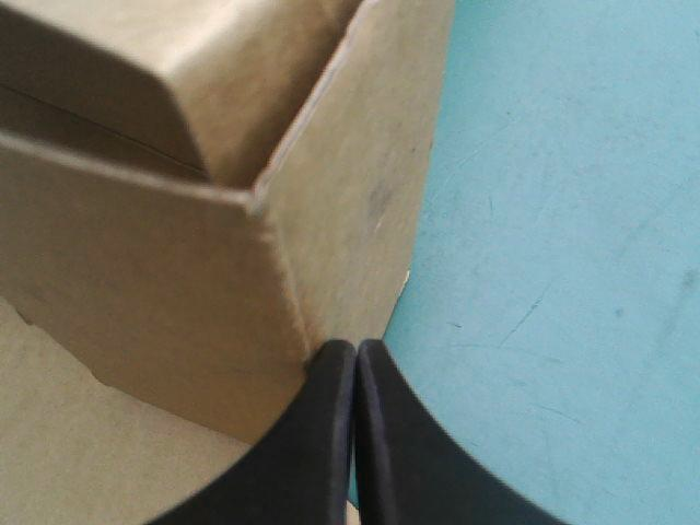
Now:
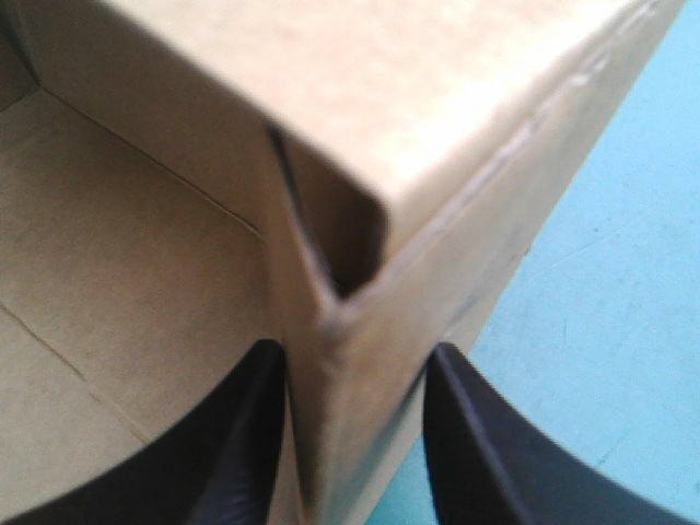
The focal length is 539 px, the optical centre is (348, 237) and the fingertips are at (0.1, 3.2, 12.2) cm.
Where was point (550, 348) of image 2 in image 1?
[480, 223]
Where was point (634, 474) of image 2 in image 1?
[563, 311]
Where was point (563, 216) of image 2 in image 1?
[477, 104]
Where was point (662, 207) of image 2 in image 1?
[565, 81]
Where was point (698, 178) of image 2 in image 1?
[595, 49]
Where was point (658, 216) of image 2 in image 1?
[563, 89]
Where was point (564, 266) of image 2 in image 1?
[484, 150]
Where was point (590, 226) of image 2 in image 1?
[502, 111]
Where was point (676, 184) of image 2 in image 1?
[575, 58]
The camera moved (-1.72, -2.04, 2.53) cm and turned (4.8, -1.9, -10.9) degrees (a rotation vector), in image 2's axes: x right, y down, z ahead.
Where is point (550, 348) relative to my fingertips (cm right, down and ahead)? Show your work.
Match in image 1: (480, 223)
Lens distortion: small
Corrected for the turn = (480, 223) rotated by (-4.8, 1.9, 10.9) degrees = (495, 295)
Parallax in x = 495 − 550 = -55 px
Pixels from centre = 495 − 348 = 147 px
Depth = (focal length × move right − pixels from centre × move ahead) ÷ parallax = (539 × (-1.72) − 147 × 2.53) ÷ (-55) = (-927.08 − 371.91) ÷ (-55) = -1298.99 ÷ (-55) = 23.6 cm
Right of the camera = (x − centre x) × depth ÷ focal length = (550 − 348) × 23.6 ÷ 539 = 8.8 cm
Down from the camera = (y − centre y) × depth ÷ focal length = (348 − 237) × 23.6 ÷ 539 = 4.9 cm
From the fingertips = (right, down, depth) − fingertips = (8.8, 4.9, 23.6) − (0.1, 3.2, 12.2) = (8.7, 1.7, 11.4) cm
Would the fingertips close on that exact spot? no
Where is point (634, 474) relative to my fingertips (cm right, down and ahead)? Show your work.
Match in image 1: (563, 311)
Lens distortion: small
Corrected for the turn = (563, 311) rotated by (-4.8, 1.9, 10.9) degrees = (565, 401)
Parallax in y = 401 − 474 = -73 px
Pixels from centre = 401 − 237 = 164 px
Depth = (focal length × move down − pixels from centre × move ahead) ÷ parallax = (539 × (-2.04) − 164 × 2.53) ÷ (-73) = (-1099.56 − 414.92) ÷ (-73) = -1514.48 ÷ (-73) = 20.7 cm
Right of the camera ≈ 10.8 cm
Down from the camera ≈ 9.0 cm
From the fingertips = (right, down, depth) − fingertips = (10.8, 9.0, 20.7) − (0.1, 3.2, 12.2) = (10.7, 5.8, 8.5) cm
Would the fingertips close on that exact spot? no
